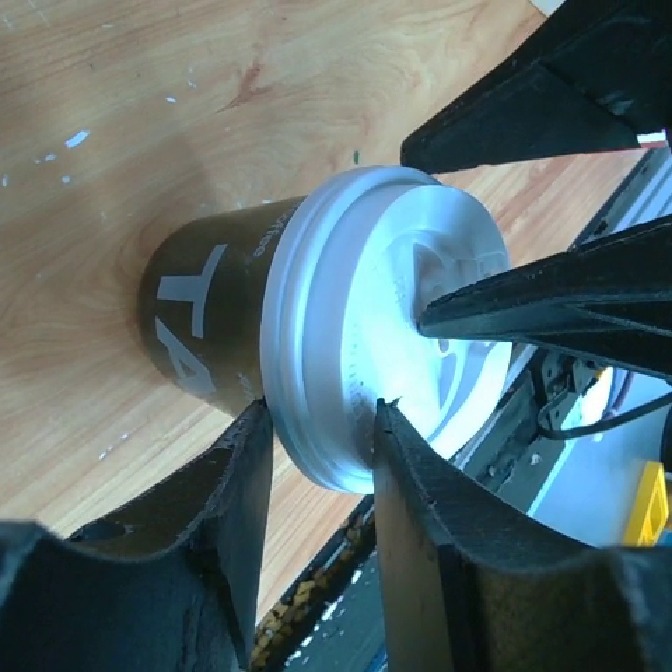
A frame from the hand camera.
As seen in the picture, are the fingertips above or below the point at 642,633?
Above.
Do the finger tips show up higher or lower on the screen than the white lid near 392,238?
Lower.
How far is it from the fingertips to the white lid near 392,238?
4.5cm.
